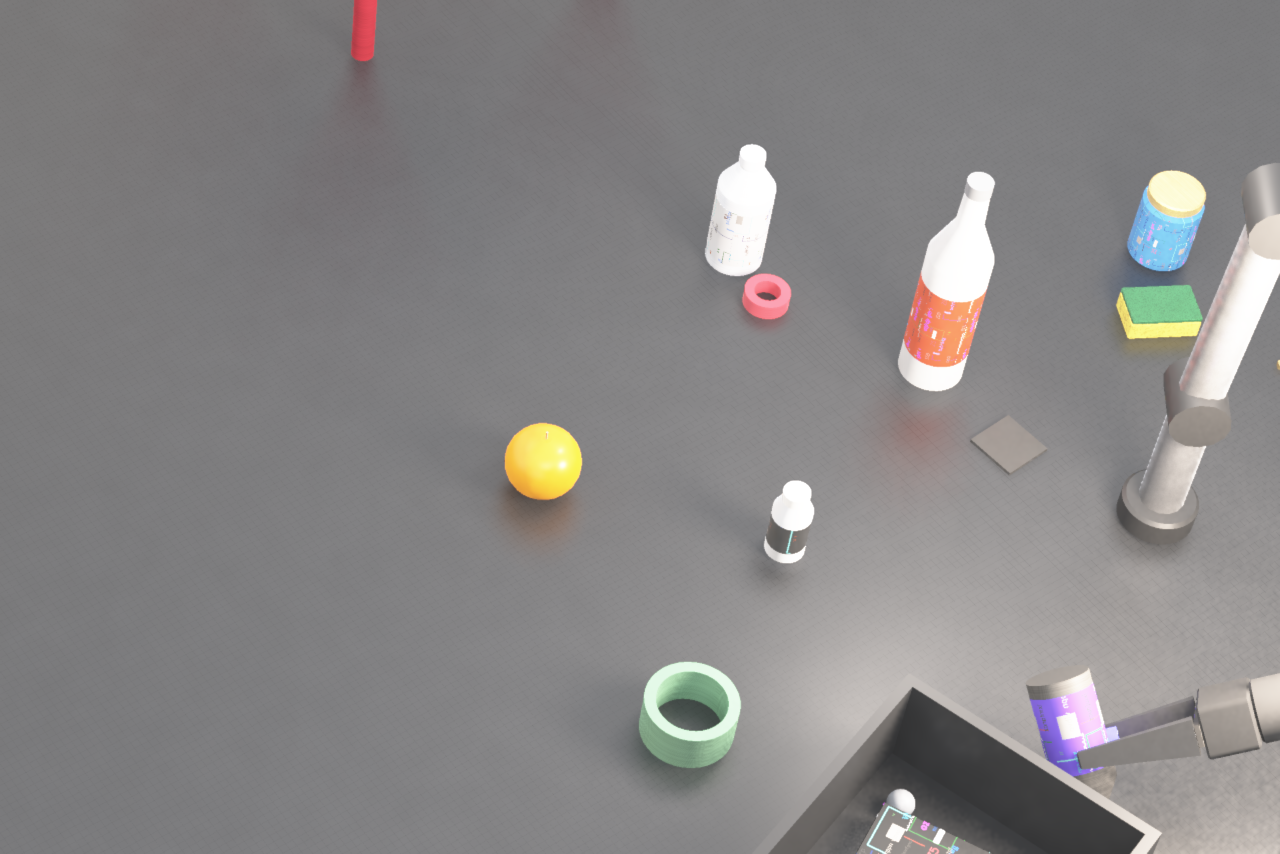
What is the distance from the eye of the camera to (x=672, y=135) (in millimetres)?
3807

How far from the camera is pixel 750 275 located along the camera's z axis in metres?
3.66

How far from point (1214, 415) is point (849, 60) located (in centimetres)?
85.4

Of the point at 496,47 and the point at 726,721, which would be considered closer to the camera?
the point at 726,721

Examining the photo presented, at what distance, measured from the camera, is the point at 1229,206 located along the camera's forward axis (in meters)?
3.84

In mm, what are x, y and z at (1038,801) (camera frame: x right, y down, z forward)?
(402, 378, 3121)

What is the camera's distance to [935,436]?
3.53 metres

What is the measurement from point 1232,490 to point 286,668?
1.10 m

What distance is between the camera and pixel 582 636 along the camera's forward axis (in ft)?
10.76

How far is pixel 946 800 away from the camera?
3191mm

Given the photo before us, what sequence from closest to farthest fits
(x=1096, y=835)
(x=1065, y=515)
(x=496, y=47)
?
1. (x=1096, y=835)
2. (x=1065, y=515)
3. (x=496, y=47)

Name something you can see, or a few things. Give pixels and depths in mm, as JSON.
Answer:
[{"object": "bottle", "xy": [1070, 722], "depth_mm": 3117}]

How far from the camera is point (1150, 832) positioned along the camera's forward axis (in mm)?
3050

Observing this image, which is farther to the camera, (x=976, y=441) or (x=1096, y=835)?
(x=976, y=441)

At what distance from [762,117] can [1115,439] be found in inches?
24.90

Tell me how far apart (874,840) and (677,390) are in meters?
0.65

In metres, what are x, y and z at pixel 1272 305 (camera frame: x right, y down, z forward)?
(0.763, -0.147, 3.731)

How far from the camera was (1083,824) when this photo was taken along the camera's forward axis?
10.166 feet
